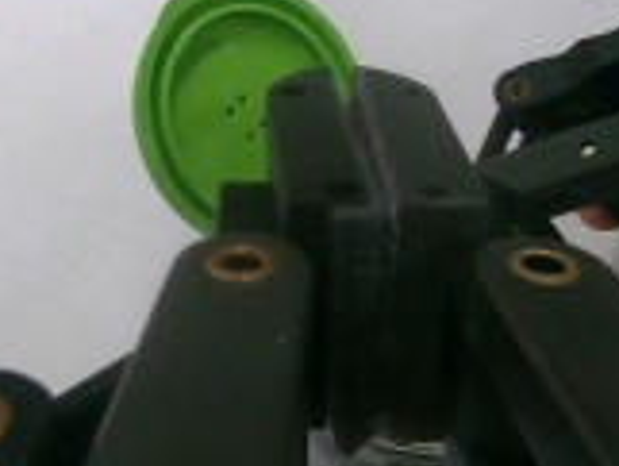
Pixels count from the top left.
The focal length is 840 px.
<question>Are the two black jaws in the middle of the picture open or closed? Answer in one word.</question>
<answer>Closed</answer>
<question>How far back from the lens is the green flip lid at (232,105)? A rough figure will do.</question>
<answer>around 123 millimetres</answer>
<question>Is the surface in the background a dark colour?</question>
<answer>No, it's pale.</answer>
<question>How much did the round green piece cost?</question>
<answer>The photo can't tell us what it cost.</answer>
